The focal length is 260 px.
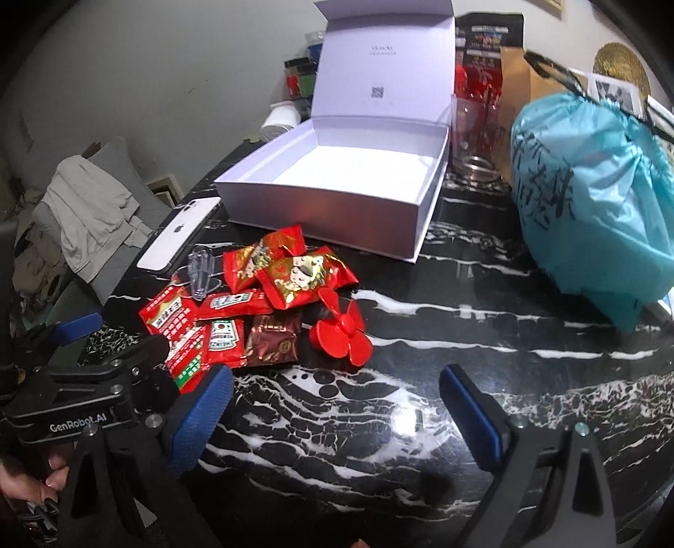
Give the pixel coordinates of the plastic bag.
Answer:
(590, 202)

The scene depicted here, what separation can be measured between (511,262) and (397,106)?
0.848 feet

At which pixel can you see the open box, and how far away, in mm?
(337, 197), 198 mm

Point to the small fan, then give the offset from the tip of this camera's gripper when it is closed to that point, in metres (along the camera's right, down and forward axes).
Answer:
[343,337], offset (0.004, -0.008, 0.028)

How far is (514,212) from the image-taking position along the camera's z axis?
0.243 meters

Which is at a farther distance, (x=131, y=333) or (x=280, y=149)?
(x=280, y=149)

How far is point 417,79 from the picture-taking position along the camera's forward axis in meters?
0.266

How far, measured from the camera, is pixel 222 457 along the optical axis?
140mm

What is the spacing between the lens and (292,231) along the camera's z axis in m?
0.225

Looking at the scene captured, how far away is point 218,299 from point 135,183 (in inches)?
35.72

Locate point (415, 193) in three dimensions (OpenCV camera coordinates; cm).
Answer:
(9.2, -11.2, 27.6)

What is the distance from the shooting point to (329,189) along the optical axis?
0.638 ft

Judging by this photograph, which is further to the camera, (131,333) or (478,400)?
(131,333)

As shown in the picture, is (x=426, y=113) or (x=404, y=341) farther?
(x=426, y=113)

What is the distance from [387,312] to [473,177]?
24.5 cm

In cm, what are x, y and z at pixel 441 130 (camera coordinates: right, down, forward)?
(14.2, -21.6, 28.0)

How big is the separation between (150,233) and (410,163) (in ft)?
2.873

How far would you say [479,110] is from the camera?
0.212m

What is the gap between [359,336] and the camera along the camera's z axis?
6.59 inches

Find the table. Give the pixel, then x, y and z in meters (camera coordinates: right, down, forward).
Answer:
(463, 304), at (0.099, 0.010, 0.186)

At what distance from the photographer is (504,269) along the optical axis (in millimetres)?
198
